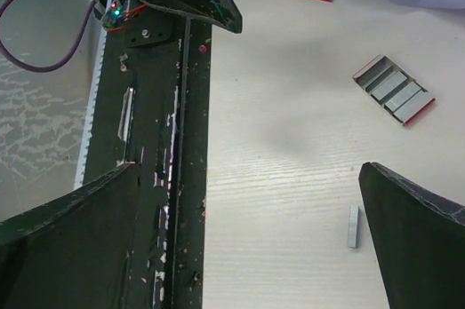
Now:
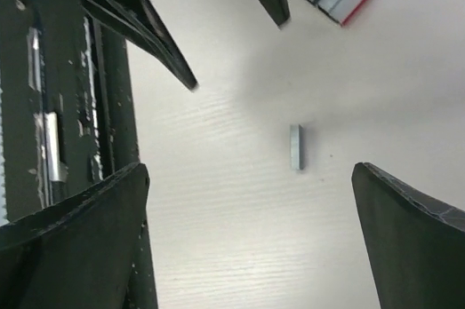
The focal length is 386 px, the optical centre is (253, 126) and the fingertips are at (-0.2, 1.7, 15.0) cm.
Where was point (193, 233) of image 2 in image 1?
[245, 293]
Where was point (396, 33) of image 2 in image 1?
[454, 138]
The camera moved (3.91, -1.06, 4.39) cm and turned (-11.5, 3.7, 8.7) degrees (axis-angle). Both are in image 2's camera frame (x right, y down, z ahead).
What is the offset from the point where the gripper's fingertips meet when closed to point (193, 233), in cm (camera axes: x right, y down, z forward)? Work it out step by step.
Match in image 1: (245, 293)
Lens distortion: small
With the camera's turn undone = (245, 293) rotated by (11.5, -3.7, -8.7) degrees = (239, 209)
Parallax in x = 239 − 193 = 46 px
Pixels from centre = 239 − 253 = -14 px
Depth = (focal length × move right − pixels from centre × move ahead) ÷ parallax = (386 × 3.91 − (-14) × 4.39) ÷ 46 = (1509.26 − (-61.46)) ÷ 46 = 1570.72 ÷ 46 = 34.1 cm
Right of the camera = (x − centre x) × depth ÷ focal length = (193 − 253) × 34.1 ÷ 386 = -5.3 cm
Down from the camera = (y − centre y) × depth ÷ focal length = (233 − 126) × 34.1 ÷ 386 = 9.5 cm
Offset = (right, down, depth) − fingertips = (-5.3, 9.5, 34.1) − (-0.2, 1.7, 15.0) = (-5.1, 7.8, 19.1) cm
If I closed now, would that point be between the fingertips? no
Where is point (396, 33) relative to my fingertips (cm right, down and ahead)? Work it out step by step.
Match in image 1: (454, 138)
Lens distortion: small
With the camera's turn undone = (454, 138) rotated by (11.5, -3.7, -8.7) degrees = (421, 32)
Parallax in x = 421 − 396 = 25 px
Pixels from centre = 421 − 253 = 168 px
Depth = (focal length × move right − pixels from centre × move ahead) ÷ parallax = (386 × 3.91 − 168 × 4.39) ÷ 25 = (1509.26 − 737.52) ÷ 25 = 771.74 ÷ 25 = 30.9 cm
Right of the camera ≈ 11.6 cm
Down from the camera ≈ -7.5 cm
Offset = (right, down, depth) − fingertips = (11.6, -7.5, 30.9) − (-0.2, 1.7, 15.0) = (11.8, -9.2, 15.9) cm
If I closed now, would that point be between the fingertips? no
